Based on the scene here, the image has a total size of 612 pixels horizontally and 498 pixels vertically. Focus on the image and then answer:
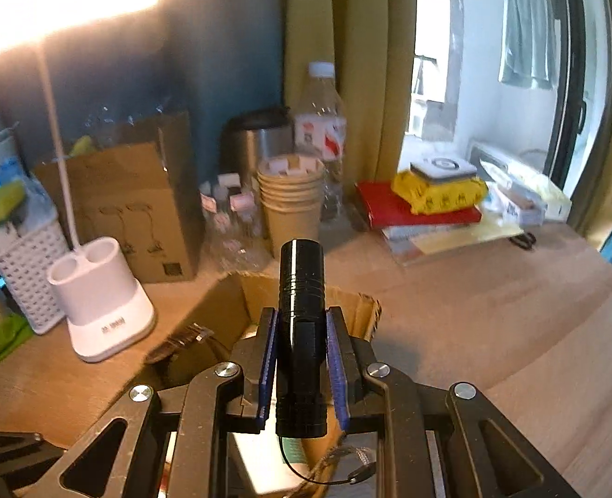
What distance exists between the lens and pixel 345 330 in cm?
10.3

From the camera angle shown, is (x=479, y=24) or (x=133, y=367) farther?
(x=479, y=24)

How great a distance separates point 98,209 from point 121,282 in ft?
0.271

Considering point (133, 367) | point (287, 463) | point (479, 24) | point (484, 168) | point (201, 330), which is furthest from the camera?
point (479, 24)

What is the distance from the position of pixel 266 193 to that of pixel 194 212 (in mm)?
108

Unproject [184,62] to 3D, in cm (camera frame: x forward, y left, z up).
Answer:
(26.4, 14.3, 21.9)

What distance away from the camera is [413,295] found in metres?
0.295

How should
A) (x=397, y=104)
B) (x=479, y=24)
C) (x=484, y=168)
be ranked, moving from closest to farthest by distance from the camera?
(x=397, y=104) → (x=484, y=168) → (x=479, y=24)

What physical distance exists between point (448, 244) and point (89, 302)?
44.0cm

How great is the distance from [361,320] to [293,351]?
0.385 ft

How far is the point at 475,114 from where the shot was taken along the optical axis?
6.047 feet

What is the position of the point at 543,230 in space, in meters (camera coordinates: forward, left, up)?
(0.384, -0.426, 0.029)

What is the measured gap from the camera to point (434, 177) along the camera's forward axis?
0.336 meters

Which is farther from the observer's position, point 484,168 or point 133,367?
point 484,168

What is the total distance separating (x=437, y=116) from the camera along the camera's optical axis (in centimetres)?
184.3

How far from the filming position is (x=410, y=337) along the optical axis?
0.251m

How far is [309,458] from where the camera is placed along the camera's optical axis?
0.464 feet

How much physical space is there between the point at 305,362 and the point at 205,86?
32.6 centimetres

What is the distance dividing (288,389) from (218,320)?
5.35 inches

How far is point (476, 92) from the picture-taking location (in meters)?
1.729

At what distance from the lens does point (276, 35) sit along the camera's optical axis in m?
0.282

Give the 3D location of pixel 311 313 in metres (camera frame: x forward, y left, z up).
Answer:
(0.116, -0.002, -0.027)

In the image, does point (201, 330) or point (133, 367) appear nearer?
point (201, 330)
